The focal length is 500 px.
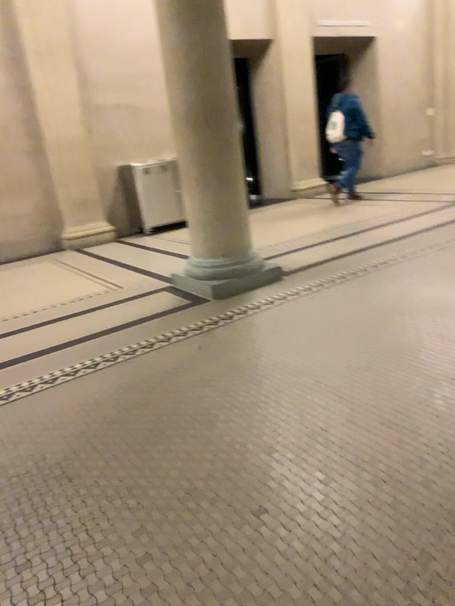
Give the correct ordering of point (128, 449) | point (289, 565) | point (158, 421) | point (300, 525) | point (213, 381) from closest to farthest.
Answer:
point (289, 565), point (300, 525), point (128, 449), point (158, 421), point (213, 381)

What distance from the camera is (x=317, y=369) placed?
260cm

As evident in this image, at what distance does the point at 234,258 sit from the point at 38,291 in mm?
2017

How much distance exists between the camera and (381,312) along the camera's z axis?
3.24 metres

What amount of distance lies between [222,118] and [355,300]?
1.76m

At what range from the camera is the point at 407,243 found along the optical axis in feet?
15.7

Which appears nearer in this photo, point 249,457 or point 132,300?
point 249,457

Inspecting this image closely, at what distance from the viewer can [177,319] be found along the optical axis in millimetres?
3619

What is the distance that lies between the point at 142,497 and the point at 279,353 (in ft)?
4.10

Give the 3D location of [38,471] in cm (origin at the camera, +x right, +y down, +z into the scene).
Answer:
(-78, 72, 209)

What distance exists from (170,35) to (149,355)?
233 cm

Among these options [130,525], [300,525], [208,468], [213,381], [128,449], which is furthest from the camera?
[213,381]

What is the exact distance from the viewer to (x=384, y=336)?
288 cm

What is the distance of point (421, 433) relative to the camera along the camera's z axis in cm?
198

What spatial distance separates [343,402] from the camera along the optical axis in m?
2.26

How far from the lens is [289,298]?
373cm

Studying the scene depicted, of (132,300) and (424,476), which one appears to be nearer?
(424,476)

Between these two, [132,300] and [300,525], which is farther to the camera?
[132,300]

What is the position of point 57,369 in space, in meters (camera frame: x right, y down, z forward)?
(-1.03, 0.45, 3.08)

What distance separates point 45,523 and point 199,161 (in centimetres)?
288

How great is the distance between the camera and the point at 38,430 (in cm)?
241

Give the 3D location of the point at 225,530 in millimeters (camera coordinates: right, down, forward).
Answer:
(-4, 755, 1628)

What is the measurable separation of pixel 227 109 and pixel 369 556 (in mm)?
3381
